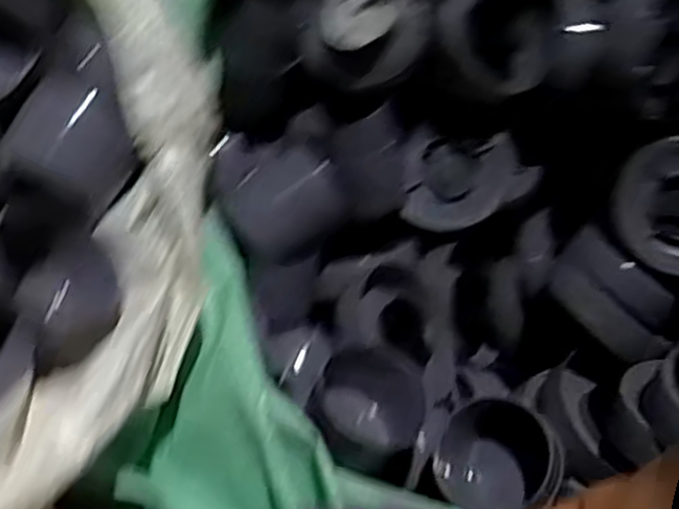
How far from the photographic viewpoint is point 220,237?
2.521 ft

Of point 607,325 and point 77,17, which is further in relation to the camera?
point 607,325

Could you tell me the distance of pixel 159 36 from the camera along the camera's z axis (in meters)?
0.705

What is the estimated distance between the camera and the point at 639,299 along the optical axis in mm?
897

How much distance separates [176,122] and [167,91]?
0.027 meters

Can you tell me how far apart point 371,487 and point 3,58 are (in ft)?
1.563

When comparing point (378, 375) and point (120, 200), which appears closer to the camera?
point (120, 200)

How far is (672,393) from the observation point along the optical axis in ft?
2.623

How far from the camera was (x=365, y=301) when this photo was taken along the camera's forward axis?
89.2 cm

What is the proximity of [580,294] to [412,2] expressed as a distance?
36.6 cm

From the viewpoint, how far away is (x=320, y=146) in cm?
87.7

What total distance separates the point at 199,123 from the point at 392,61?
0.889 feet

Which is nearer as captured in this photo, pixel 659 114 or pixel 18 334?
pixel 18 334

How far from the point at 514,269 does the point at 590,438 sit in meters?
0.239

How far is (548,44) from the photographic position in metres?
0.969

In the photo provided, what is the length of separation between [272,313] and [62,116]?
30.1 centimetres

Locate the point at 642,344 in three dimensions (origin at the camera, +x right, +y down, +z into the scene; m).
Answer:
(0.321, 0.095, 0.876)

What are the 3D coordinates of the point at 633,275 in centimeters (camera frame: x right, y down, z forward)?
(32.4, 2.3, 91.6)

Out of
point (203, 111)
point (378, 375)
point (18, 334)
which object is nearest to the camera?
point (18, 334)

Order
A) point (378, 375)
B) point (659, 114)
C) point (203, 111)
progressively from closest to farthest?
1. point (203, 111)
2. point (378, 375)
3. point (659, 114)

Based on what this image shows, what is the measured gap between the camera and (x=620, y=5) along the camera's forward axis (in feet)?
3.051

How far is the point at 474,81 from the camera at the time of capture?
929 millimetres

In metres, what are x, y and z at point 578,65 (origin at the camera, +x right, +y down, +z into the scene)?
(0.275, -0.218, 0.966)
